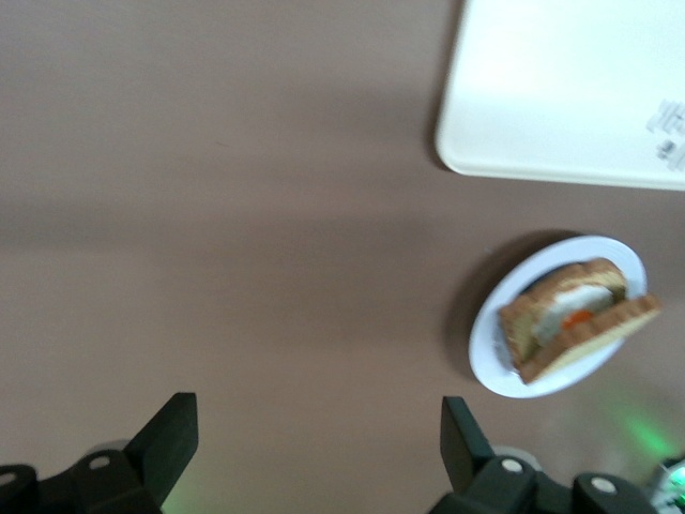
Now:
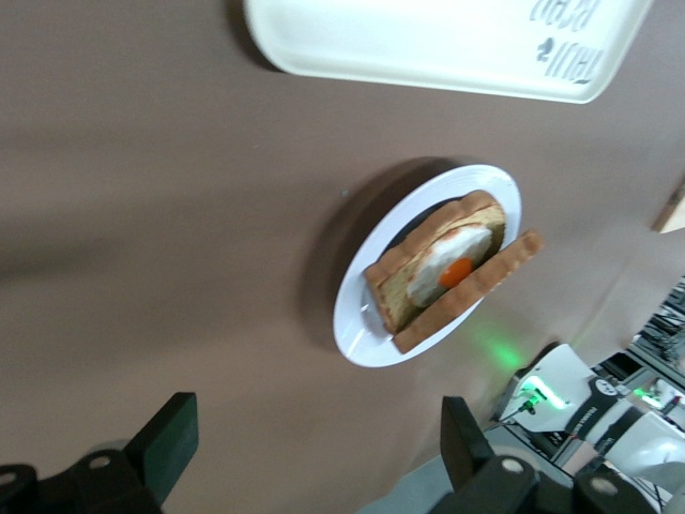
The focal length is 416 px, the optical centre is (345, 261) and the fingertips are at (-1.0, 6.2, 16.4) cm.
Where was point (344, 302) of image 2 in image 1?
[479, 333]
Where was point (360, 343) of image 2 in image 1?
[490, 371]
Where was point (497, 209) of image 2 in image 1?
[616, 274]
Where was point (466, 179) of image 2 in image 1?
[588, 247]
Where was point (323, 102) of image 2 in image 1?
[478, 190]
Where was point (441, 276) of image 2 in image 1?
[563, 323]
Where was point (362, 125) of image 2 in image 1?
[505, 205]
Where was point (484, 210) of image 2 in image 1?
[603, 273]
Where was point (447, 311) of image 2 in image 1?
[562, 343]
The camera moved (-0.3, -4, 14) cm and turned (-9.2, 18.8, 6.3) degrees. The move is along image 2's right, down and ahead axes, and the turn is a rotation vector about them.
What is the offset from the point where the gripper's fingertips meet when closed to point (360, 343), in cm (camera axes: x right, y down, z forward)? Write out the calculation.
In image 1: (490, 371)
Lens distortion: small
Without the rotation = (490, 371) rotated by (9.2, -18.8, -6.3) degrees = (353, 289)
Disparity in y = 289 - 343 = -54 px
Pixels from centre = 289 - 261 = 28 px
Depth = (focal length × move down - pixels from centre × move ahead) / disparity = (416 × (-4) - 28 × 14) / (-54) = (-1664 - 392) / (-54) = -2056 / (-54) = 38.1 cm
Right of the camera = (x - centre x) × depth / focal length = (360 - 345) × 38.1 / 416 = 1.4 cm
Down from the camera = (y - centre y) × depth / focal length = (343 - 261) × 38.1 / 416 = 7.5 cm
Offset = (right, down, depth) - fingertips = (1.4, 7.5, 38.1) - (-1.0, 6.2, 16.4) = (2.4, 1.3, 21.7) cm
Between the fingers? no
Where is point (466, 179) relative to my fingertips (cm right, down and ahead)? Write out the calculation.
In image 1: (588, 247)
Lens distortion: small
Without the rotation = (588, 247) rotated by (9.2, -18.8, -6.3) degrees = (427, 167)
Disparity in x = 427 - 466 = -39 px
Pixels from centre = 427 - 345 = 82 px
Depth = (focal length × move right - pixels from centre × move ahead) / disparity = (416 × (-0.3) - 82 × 14) / (-39) = (-124.8 - 1148) / (-39) = -1272.8 / (-39) = 32.6 cm
Right of the camera = (x - centre x) × depth / focal length = (466 - 345) × 32.6 / 416 = 9.5 cm
Down from the camera = (y - centre y) × depth / focal length = (179 - 261) × 32.6 / 416 = -6.4 cm
Offset = (right, down, depth) - fingertips = (9.5, -6.4, 32.6) - (-1.0, 6.2, 16.4) = (10.5, -12.6, 16.2) cm
Between the fingers? no
